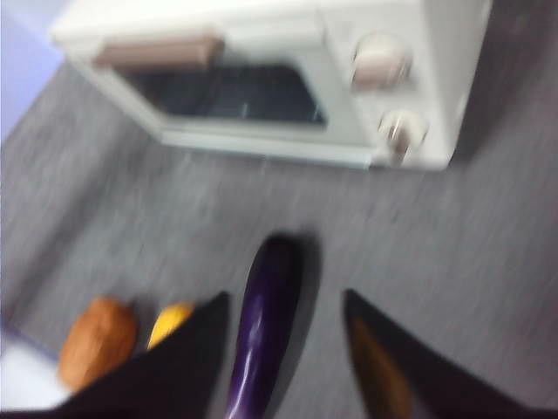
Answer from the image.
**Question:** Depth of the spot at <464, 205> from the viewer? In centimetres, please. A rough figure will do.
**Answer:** 35 cm

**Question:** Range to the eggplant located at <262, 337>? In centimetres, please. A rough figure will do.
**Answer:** 32 cm

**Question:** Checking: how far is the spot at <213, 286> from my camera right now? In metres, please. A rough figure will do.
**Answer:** 0.41 m

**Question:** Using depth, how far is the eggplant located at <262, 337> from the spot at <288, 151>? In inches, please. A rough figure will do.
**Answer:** 8 in

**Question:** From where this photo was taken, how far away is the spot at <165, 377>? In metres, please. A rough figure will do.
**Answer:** 0.07 m

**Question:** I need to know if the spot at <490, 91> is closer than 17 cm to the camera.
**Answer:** Nope

